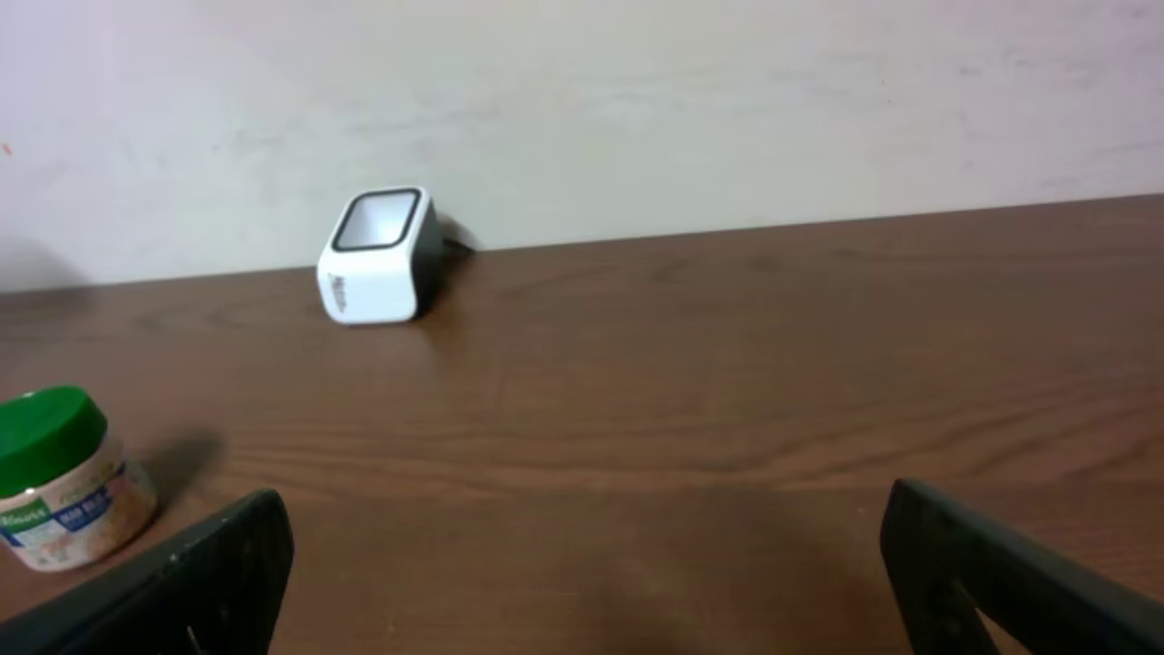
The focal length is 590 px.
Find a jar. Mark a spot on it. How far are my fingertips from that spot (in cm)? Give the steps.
Where the fingertips would meet: pixel (575, 542), depth ≈ 9.5 cm
Jar: pixel (79, 499), depth ≈ 30.4 cm
Ahead = object depth - fingertip depth = 30.4 - 9.5 = 20.9 cm
Right of the fingertips ≈ -25.9 cm
Down from the fingertips ≈ 5.6 cm
Straight-line distance = sqrt(ahead^2 + right^2 + down^2) = sqrt(20.9^2 + (-25.9)^2 + 5.6^2) = 33.7 cm
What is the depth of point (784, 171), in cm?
55.2
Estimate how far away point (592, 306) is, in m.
0.49
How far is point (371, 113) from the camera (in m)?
0.57
